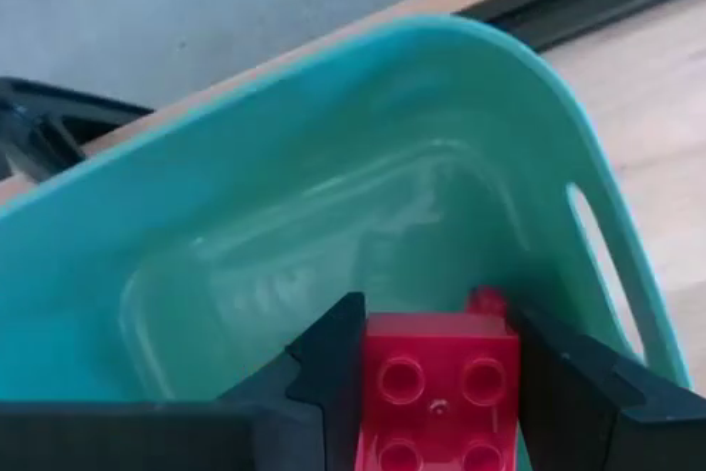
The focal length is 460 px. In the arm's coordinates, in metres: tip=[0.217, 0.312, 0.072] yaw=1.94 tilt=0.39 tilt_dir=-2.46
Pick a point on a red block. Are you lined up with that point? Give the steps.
Red block: at (434, 403)
Spot straight below the gripper: (439, 318)
Gap right in the image ≈ 0.000 m
Gap up in the image ≈ -0.013 m
Image right, in the arm's axes = (cos(yaw), sin(yaw)) = (cos(1.94), sin(1.94)) = (-0.361, 0.933)
Image up, in the arm's axes = (-sin(yaw), cos(yaw)) = (-0.933, -0.361)
Move = gap right × image right + gap up × image up = 0.000 × (-0.361, 0.933) + (-0.013) × (-0.933, -0.361) = (0.012, 0.005) m
New position = tip + move = (0.217, 0.312) + (0.012, 0.005) = (0.229, 0.317) m
Distance to move = √(0.012² + 0.005²) = 0.013 m
Lined up (within 0.02 m)? 0.013 < 0.02, so yes
